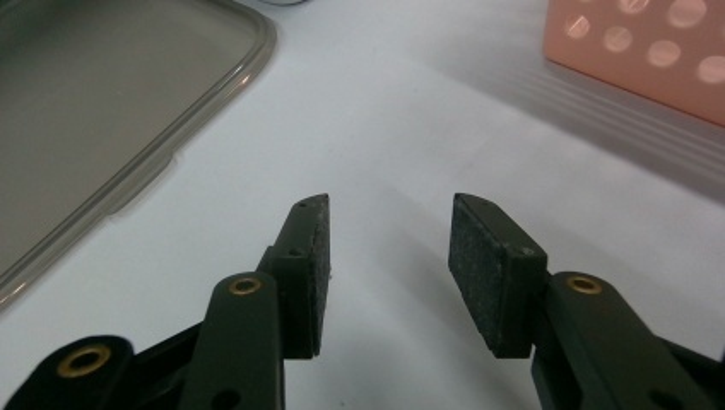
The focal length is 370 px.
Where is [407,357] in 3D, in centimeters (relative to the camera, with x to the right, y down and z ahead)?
(1.5, 5.0, 12.1)

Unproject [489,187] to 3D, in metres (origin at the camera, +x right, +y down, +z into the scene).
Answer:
(0.049, -0.007, 0.142)

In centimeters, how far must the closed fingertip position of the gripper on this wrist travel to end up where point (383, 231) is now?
3.2

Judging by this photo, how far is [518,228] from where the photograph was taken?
0.08m

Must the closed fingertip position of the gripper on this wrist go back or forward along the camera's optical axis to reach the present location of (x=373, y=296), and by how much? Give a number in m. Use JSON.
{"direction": "forward", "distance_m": 0.021}

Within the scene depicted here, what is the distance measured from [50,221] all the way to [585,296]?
0.23 meters

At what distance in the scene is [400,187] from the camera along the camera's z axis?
5.97 inches

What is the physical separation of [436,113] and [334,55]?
0.07 m

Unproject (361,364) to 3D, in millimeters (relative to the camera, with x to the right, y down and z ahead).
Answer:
(0, 53, 123)

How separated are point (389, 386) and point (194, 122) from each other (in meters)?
0.16

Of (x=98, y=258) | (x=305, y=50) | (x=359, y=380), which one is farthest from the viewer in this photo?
(x=305, y=50)

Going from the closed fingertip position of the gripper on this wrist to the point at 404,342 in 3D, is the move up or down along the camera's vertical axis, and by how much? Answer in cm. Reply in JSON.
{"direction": "down", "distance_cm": 3.9}

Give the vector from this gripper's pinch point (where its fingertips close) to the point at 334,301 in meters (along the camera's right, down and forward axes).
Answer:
(-0.019, 0.029, 0.023)

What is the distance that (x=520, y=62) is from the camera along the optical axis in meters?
0.17

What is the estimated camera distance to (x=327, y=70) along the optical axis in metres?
0.20

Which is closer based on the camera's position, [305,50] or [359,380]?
[359,380]

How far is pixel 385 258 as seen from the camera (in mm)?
139

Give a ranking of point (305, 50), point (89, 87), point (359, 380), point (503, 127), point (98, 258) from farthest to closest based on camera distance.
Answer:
1. point (89, 87)
2. point (305, 50)
3. point (98, 258)
4. point (503, 127)
5. point (359, 380)

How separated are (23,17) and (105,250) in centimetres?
29.1

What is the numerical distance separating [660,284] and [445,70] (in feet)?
0.39

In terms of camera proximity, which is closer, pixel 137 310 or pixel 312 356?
pixel 312 356

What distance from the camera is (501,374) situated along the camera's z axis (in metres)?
0.11

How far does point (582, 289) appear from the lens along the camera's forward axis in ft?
0.22

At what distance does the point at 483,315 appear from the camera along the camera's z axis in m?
0.08

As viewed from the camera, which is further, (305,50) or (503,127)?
(305,50)

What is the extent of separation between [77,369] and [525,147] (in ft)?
0.48

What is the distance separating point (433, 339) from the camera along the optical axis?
0.399 ft
